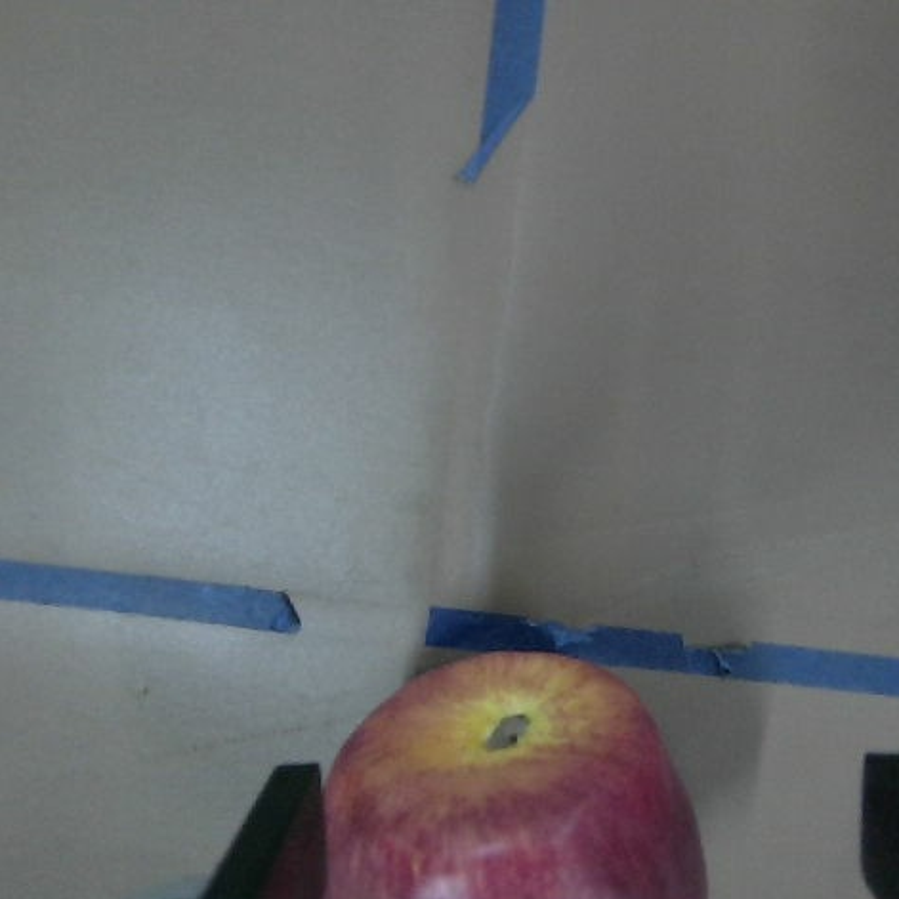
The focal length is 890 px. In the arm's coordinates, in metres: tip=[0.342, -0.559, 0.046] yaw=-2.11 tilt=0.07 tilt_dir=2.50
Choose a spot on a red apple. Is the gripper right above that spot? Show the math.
Red apple: at (510, 787)
Going straight down, the gripper lands at: (586, 777)
Gap right in the image ≈ -0.013 m
Gap up in the image ≈ 0.003 m
Image right, in the arm's axes = (cos(yaw), sin(yaw)) = (cos(-2.11), sin(-2.11)) = (-0.513, -0.858)
Image up, in the arm's axes = (-sin(yaw), cos(yaw)) = (0.858, -0.513)
Move = gap right × image right + gap up × image up = -0.013 × (-0.513, -0.858) + 0.003 × (0.858, -0.513) = (0.009, 0.010) m
Goal = tip + move = (0.342, -0.559) + (0.009, 0.010) = (0.351, -0.549) m
Length of the move = √(0.009² + 0.010²) = 0.013 m
Lined up (within 0.02 m)? 0.013 < 0.02, so yes
